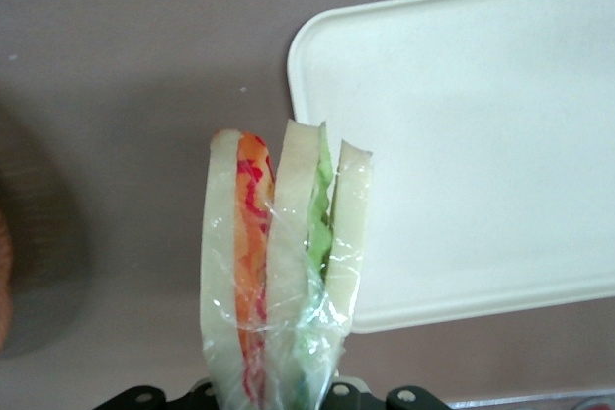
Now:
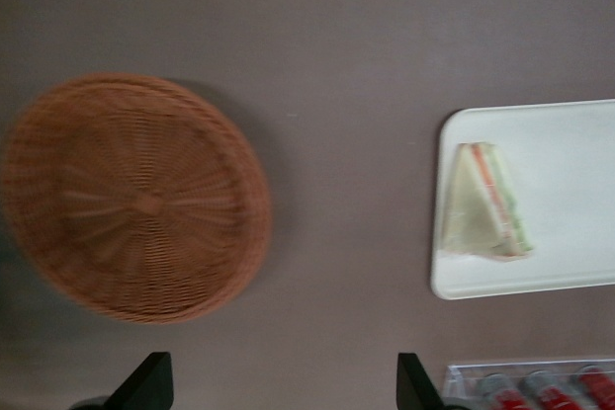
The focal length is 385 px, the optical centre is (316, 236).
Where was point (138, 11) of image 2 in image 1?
out of view
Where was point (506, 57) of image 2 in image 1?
out of view
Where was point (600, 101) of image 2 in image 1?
out of view
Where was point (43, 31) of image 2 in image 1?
out of view
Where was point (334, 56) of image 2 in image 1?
out of view
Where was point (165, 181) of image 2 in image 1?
out of view
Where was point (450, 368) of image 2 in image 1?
out of view
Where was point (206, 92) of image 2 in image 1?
out of view
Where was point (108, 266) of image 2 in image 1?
out of view
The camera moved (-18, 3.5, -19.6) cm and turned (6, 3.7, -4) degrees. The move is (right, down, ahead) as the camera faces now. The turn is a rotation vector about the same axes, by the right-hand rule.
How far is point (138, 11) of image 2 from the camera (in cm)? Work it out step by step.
Same point in image 1: out of view, so can't triangulate
Estimated depth: about 39.9 cm
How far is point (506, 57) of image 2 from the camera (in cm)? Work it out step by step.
Same point in image 1: out of view, so can't triangulate
Estimated depth: about 44.3 cm
